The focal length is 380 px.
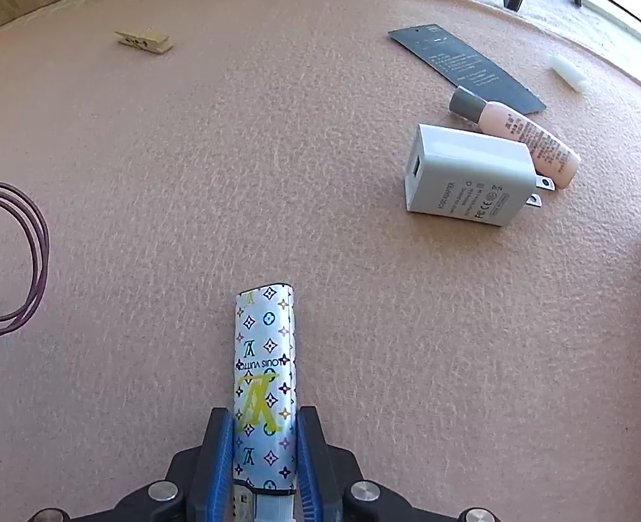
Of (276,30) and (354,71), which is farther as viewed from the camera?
(276,30)

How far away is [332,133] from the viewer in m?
0.175

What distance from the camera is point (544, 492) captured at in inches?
4.24

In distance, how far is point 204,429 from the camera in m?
0.118

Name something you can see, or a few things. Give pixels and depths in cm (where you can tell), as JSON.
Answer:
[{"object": "clothespin", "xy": [142, 40], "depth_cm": 20.9}, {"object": "small white cap", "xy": [571, 71]}, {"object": "white charger", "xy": [467, 176], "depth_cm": 12.9}, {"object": "pink bottle", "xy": [521, 133], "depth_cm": 15.9}, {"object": "dark card", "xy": [467, 60], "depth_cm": 20.7}, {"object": "patterned silver lighter", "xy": [263, 380], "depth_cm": 11.2}]

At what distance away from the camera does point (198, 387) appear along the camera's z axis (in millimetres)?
124

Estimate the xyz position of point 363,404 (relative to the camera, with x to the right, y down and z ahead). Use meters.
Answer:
(0.016, 0.049, 0.123)

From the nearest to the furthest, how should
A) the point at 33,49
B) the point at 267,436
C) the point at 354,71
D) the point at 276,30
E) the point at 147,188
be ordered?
the point at 267,436 < the point at 147,188 < the point at 354,71 < the point at 276,30 < the point at 33,49

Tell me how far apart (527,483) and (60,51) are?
0.426 m

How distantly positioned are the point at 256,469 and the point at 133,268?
0.096 m

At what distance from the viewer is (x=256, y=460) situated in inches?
4.03

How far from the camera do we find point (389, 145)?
17.2 centimetres

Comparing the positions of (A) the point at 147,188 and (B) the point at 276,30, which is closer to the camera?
(A) the point at 147,188

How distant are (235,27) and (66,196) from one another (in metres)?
0.161

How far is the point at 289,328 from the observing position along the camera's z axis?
122mm

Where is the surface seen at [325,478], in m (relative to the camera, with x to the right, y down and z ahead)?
(0.003, 0.050, 0.078)

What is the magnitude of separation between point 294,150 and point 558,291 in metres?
0.134

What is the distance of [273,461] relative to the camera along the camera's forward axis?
0.102 meters
